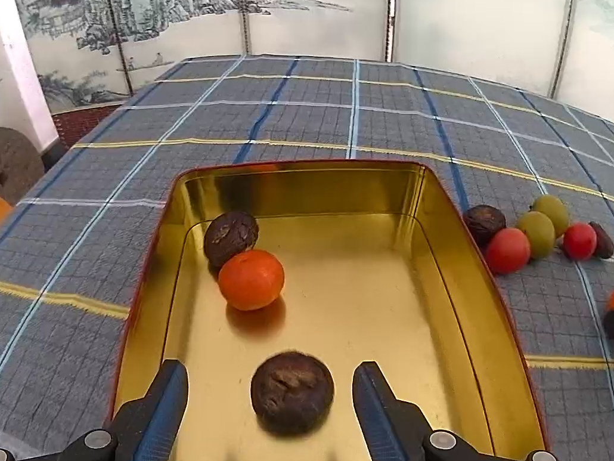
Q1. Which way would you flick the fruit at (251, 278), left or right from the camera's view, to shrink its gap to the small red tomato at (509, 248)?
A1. right

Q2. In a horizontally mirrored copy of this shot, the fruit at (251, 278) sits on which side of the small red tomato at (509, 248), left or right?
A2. right

